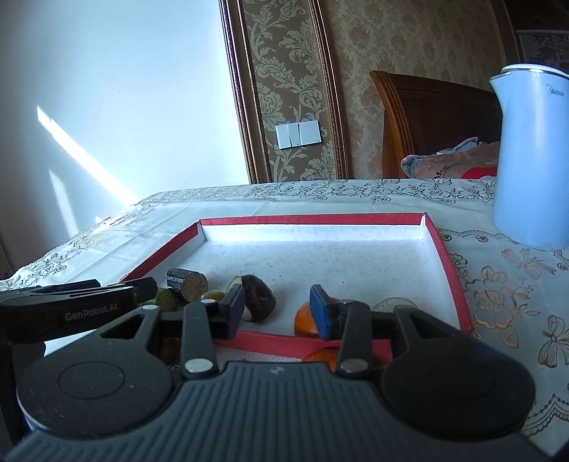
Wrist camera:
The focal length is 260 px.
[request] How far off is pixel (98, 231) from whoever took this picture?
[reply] 554 mm
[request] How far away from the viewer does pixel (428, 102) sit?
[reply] 1080 mm
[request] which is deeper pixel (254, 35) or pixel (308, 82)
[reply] pixel (308, 82)
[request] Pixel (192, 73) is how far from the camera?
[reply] 813 mm
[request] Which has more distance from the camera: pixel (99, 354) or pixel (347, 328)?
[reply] pixel (347, 328)
